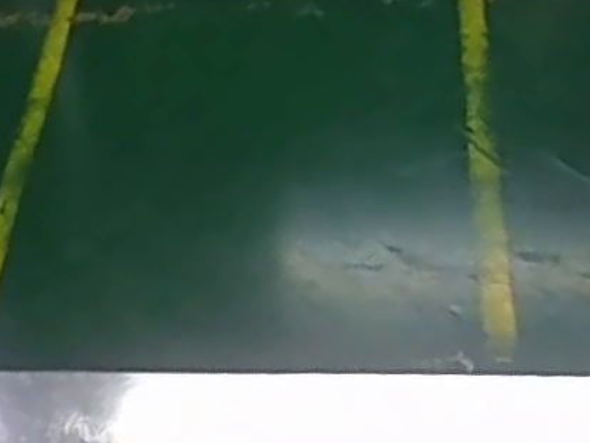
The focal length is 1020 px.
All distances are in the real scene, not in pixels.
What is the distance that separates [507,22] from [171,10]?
0.899ft

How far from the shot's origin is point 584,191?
717 mm

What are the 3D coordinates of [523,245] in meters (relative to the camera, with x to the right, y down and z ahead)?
(0.152, 0.017, 0.695)

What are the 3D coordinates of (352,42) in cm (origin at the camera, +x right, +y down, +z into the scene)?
(4.3, -13.4, 78.5)

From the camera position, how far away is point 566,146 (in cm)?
73.7

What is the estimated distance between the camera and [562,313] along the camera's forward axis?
65.4cm

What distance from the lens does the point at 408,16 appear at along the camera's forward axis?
2.724 feet

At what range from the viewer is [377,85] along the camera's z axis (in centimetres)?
78.4

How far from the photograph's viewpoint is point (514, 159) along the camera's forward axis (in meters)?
0.74

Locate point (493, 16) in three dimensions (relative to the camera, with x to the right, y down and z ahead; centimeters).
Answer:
(15.6, -16.1, 83.6)

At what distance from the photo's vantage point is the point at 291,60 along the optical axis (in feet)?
2.65

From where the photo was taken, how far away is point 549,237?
698 millimetres

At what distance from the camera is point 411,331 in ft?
2.10

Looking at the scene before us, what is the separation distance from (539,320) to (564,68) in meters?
0.23
